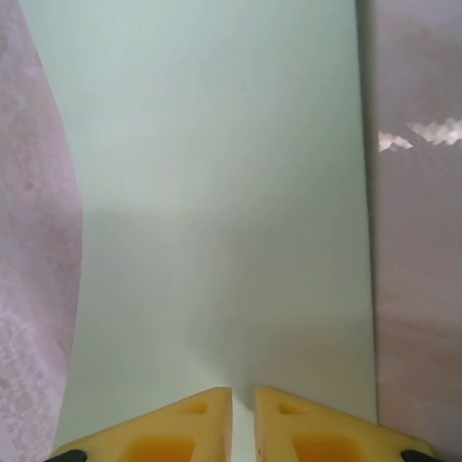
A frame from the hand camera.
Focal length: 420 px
Query: How far should I advance the hand so its fingertips are level with the sheet seen at (222, 205)?
Result: 0.8cm
Query: left/right + up/down from the tool axis to the sheet seen at (222, 205)
[A] 0.5cm to the left, then 4.5cm down [B] 0.5cm to the left, then 4.5cm up
Result: B
